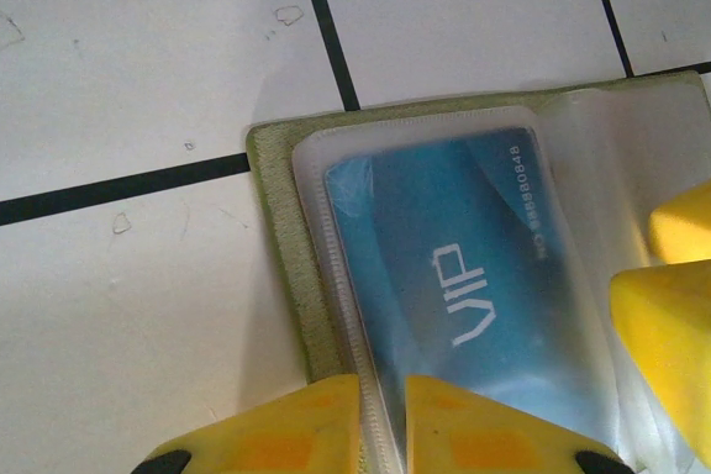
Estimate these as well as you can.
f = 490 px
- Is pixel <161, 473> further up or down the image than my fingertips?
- Down.
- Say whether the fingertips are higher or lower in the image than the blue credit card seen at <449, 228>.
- Lower.
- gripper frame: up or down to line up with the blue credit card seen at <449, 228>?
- Up.
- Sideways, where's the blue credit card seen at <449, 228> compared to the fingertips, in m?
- 0.015 m right.
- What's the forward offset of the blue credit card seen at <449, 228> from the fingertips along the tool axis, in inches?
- 0.9 in.
